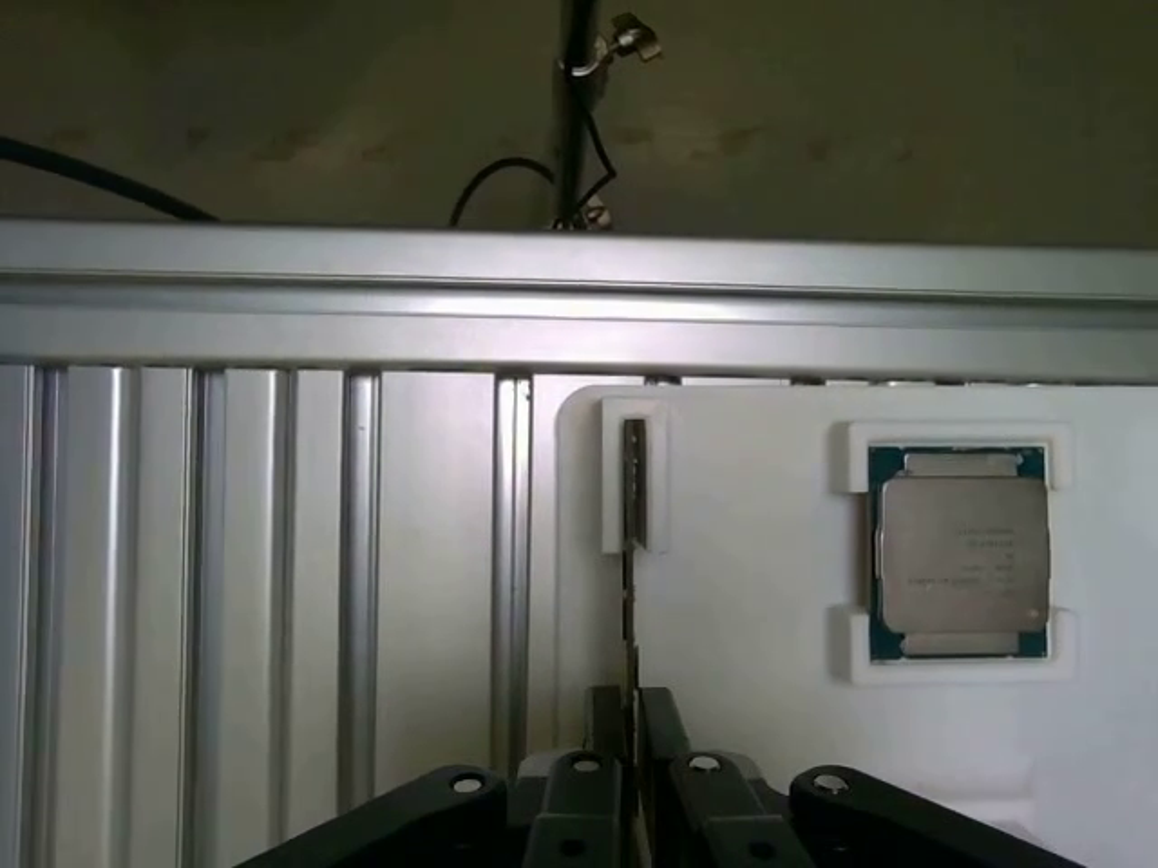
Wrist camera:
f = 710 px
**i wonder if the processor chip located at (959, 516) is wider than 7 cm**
no

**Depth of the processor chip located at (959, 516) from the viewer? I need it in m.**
Roughly 0.172 m.

